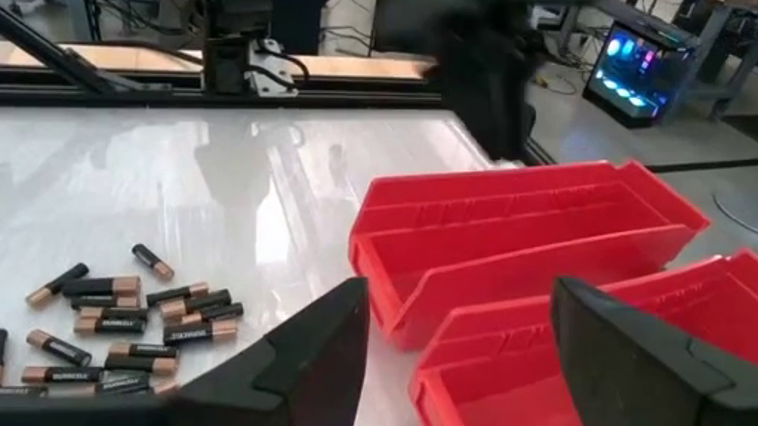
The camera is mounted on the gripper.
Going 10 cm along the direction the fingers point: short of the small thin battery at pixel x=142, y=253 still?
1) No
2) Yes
2
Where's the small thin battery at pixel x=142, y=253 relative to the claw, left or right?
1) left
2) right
1
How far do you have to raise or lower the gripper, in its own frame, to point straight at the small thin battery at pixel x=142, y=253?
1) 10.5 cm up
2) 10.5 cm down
2
